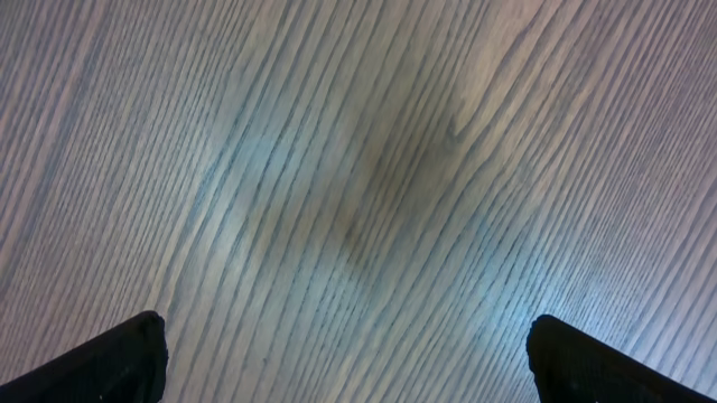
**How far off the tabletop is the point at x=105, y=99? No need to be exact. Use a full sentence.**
The point at x=105, y=99 is 0 mm above the tabletop.

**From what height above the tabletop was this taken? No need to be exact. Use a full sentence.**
The lens's height over the tabletop is 212 mm.

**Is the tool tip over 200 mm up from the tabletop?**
Nope.

